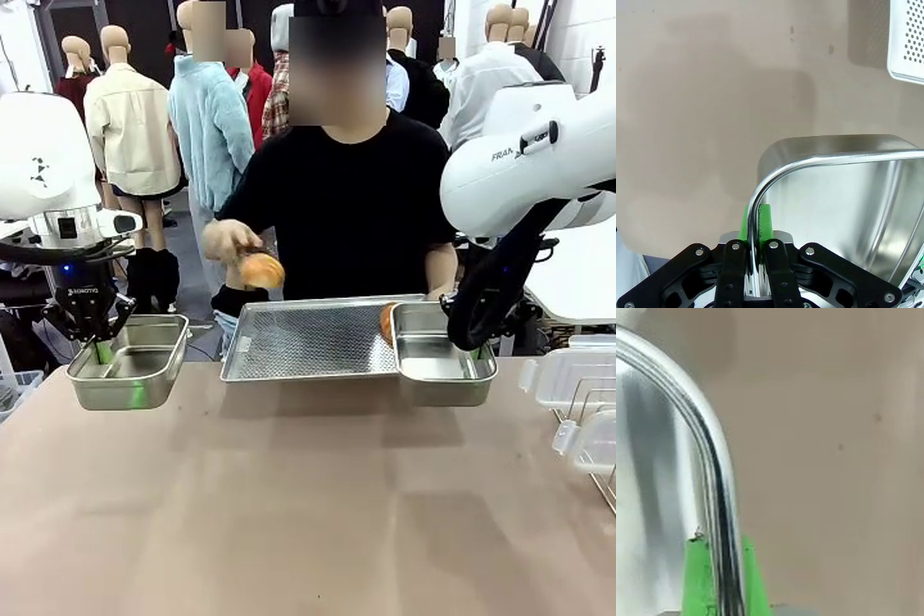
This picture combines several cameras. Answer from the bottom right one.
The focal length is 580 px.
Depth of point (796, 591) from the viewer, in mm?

Approx. 343 mm

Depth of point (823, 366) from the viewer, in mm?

Approx. 305 mm

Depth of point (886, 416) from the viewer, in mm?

Approx. 313 mm

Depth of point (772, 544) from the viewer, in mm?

Approx. 335 mm

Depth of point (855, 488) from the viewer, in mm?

Approx. 325 mm

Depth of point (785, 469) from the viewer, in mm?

Approx. 322 mm

